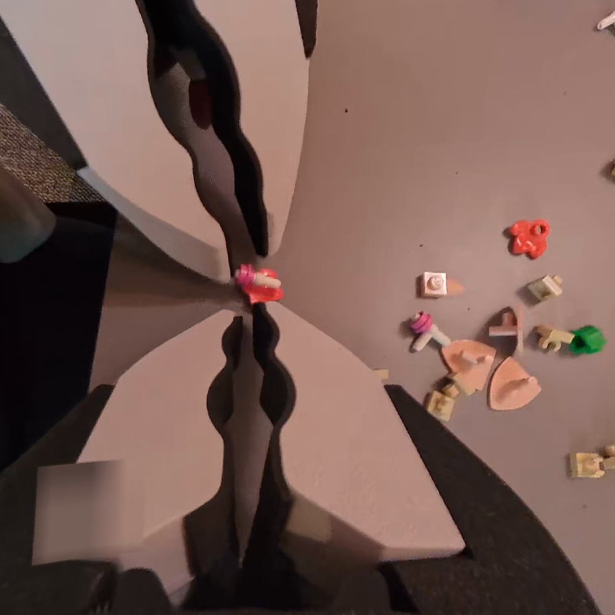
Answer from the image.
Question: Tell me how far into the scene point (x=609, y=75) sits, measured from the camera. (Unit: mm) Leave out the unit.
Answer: 210

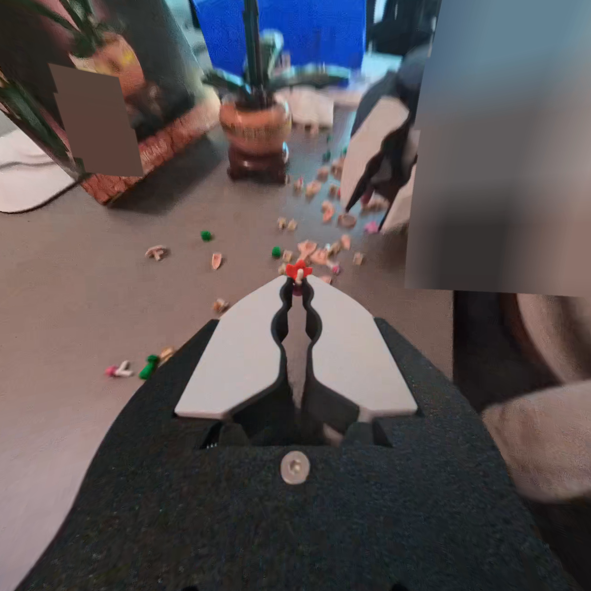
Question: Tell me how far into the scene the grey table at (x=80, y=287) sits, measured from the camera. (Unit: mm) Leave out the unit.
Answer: 220

